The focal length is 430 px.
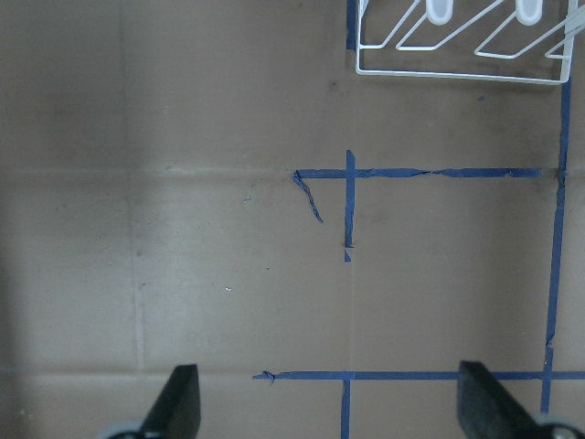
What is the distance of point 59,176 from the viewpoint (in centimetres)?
48.3

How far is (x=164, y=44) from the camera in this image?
46.6cm

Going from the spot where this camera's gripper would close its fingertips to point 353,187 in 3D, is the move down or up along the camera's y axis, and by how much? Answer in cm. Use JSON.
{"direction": "up", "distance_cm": 9.4}

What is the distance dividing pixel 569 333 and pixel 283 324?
0.34 meters

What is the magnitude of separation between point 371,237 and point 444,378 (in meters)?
0.19

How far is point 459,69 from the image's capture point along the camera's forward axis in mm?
464

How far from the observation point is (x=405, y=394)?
1.660ft

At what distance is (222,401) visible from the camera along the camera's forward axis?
0.51 metres

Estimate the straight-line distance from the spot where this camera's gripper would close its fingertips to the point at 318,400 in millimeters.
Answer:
383

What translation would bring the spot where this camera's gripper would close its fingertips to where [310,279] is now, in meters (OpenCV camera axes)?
(0.007, 0.012, 0.332)

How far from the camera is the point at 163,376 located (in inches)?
20.02

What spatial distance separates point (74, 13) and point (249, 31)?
0.19 metres

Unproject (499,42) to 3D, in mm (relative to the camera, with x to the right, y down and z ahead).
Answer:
(222, -192, 459)

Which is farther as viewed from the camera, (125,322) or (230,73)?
(125,322)

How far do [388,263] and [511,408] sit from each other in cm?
37.8

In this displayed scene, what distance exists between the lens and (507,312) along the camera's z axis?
0.49 metres

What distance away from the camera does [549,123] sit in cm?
46.9

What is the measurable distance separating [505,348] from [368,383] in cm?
16.6

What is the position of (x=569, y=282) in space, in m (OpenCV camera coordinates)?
(0.317, 0.072, 0.488)

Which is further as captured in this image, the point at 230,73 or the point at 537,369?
the point at 537,369

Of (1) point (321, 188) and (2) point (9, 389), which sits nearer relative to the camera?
(1) point (321, 188)

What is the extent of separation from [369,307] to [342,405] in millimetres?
125

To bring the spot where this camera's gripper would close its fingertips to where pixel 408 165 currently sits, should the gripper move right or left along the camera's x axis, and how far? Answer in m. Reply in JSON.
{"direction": "right", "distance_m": 0.116}

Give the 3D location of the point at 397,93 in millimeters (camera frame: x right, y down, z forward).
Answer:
(113, -138, 468)

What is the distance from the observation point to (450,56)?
1.517ft
